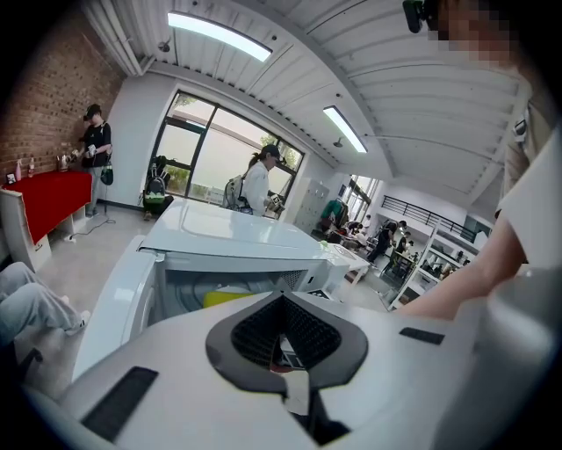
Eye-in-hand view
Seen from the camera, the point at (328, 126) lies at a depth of 94.2 inches.
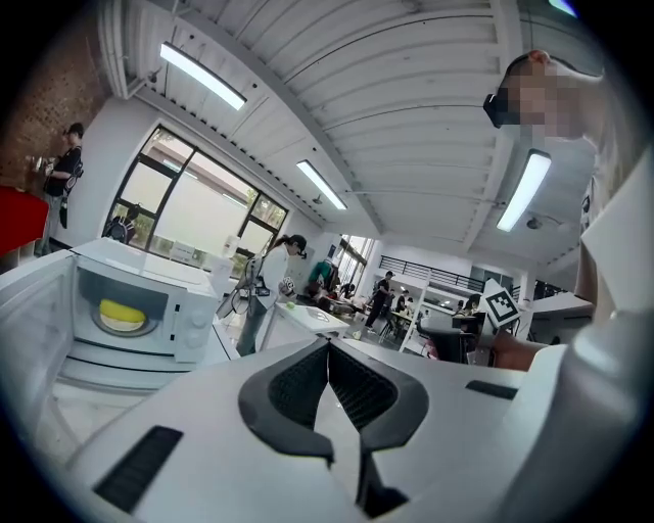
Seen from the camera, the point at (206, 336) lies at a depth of 15.3 inches.
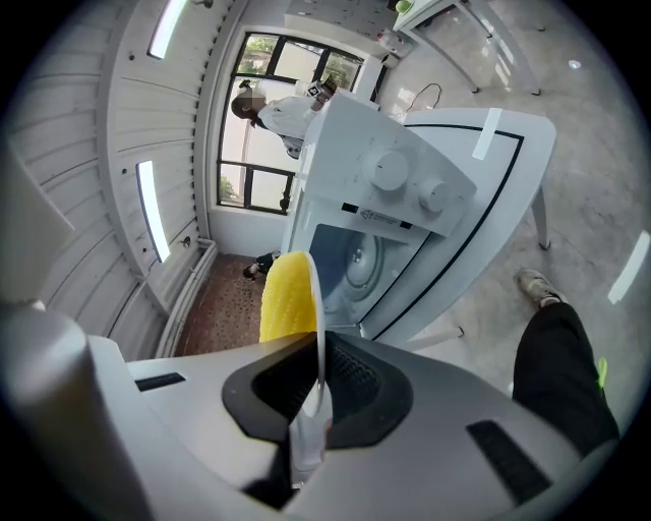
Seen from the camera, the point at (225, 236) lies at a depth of 129.9 inches.
